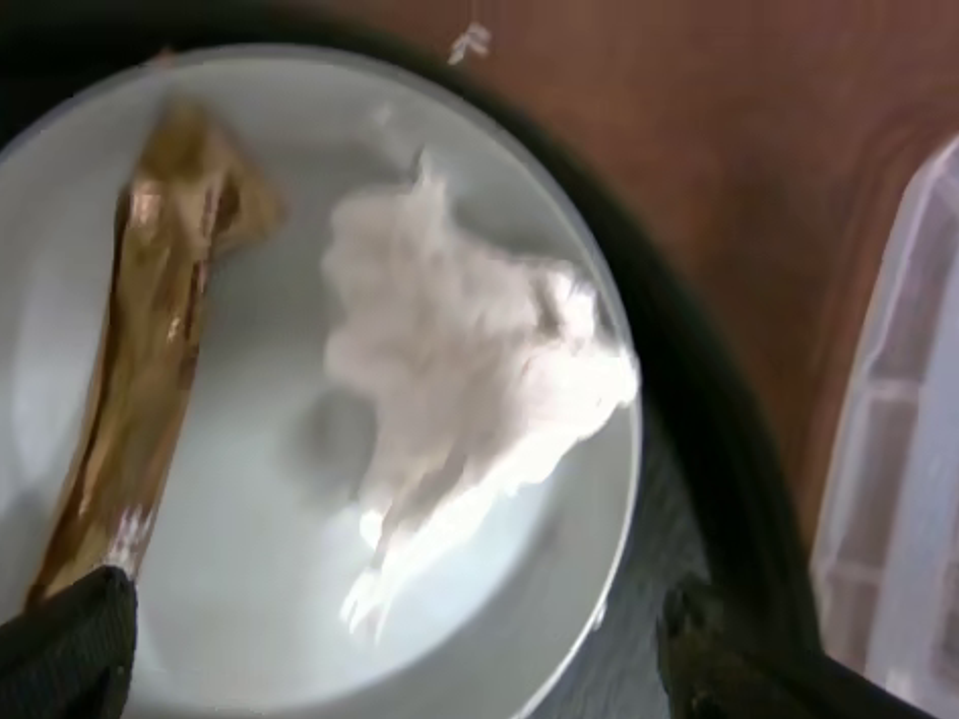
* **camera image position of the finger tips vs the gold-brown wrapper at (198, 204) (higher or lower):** lower
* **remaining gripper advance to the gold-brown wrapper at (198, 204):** 4.1 inches
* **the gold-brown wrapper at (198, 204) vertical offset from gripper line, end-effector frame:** up by 1.5 inches
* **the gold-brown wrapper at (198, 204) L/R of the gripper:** left
